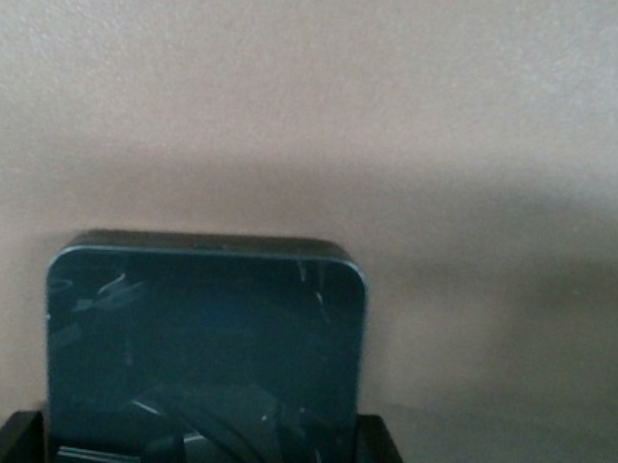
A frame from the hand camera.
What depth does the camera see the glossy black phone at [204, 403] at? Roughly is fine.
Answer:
0.14 meters
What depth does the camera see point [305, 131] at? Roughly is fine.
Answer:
0.14 meters
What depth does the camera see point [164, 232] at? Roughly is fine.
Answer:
0.14 meters
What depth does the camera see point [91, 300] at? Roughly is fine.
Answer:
0.13 meters
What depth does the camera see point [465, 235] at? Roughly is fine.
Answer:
0.15 meters
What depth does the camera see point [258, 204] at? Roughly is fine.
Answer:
0.14 meters
